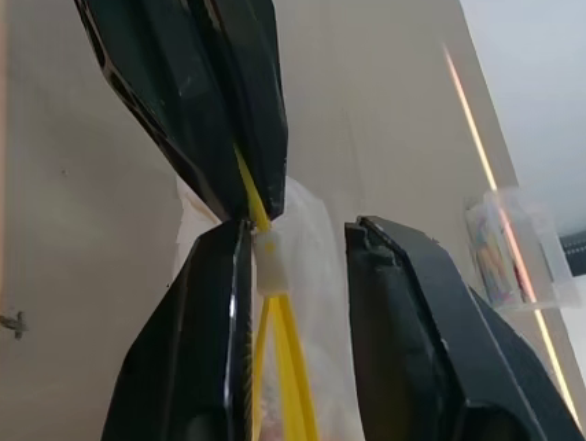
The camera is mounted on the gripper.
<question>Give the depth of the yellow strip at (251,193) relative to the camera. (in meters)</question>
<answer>Looks like 0.101 meters.</answer>
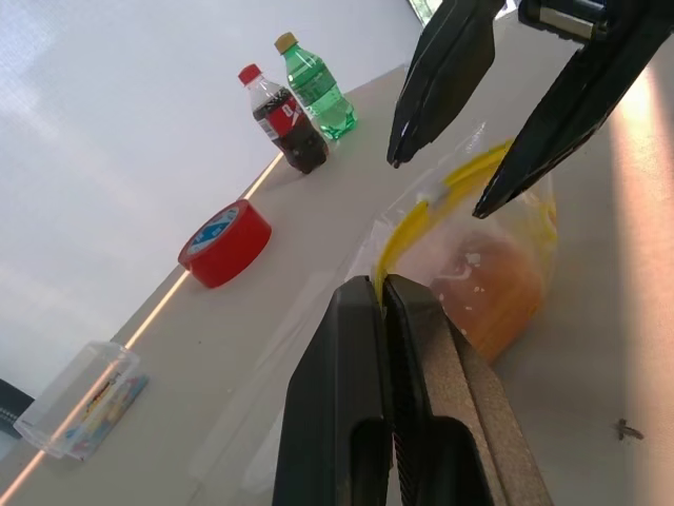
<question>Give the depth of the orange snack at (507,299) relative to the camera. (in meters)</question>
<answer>Looks like 0.160 meters.</answer>
